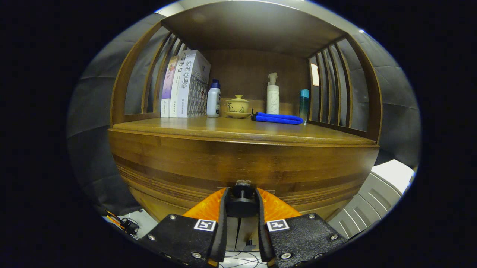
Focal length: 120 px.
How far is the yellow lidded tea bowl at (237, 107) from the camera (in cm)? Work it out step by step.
True span ≈ 6.8 cm
Opposite edges: (226, 106), (249, 106)
Span in pixels = 249 - 226 = 23 px
Distance from the camera = focal length × true span / span in pixels = 120 × 6.8 / 23 = 35.5 cm
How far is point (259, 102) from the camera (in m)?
0.45
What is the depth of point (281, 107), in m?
0.46
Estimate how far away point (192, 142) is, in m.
0.13
